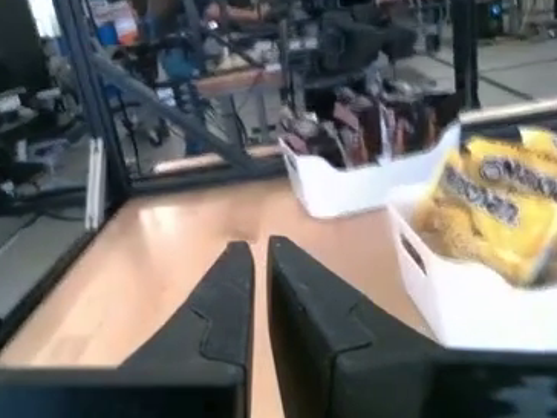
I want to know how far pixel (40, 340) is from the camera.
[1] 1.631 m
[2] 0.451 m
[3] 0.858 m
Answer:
2
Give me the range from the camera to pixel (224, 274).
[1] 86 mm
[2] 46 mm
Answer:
1
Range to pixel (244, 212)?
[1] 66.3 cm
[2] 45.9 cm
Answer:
1
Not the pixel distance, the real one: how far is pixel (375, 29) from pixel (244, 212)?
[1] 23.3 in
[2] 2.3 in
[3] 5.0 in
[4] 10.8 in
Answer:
4
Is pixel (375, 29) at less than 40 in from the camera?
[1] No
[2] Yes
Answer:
2
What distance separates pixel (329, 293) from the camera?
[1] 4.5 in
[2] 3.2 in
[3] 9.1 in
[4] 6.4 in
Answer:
2
